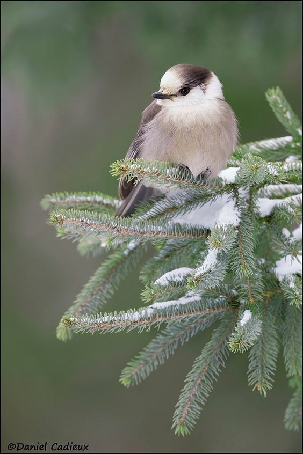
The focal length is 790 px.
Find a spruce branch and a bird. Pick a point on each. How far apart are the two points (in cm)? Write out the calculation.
Spruce branch: at (146, 315), depth ≈ 66.0 cm
Bird: at (182, 130), depth ≈ 75.4 cm
Difference across the image ≈ 17.0 cm
Depth difference = 75.4 − 66.0 = 9.4 cm
Distance = √(difference across the image² + depth difference²) = √(17.0² + 9.4²) = 19.4 cm
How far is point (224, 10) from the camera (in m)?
0.919
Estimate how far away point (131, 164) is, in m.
0.648
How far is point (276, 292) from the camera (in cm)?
72.9
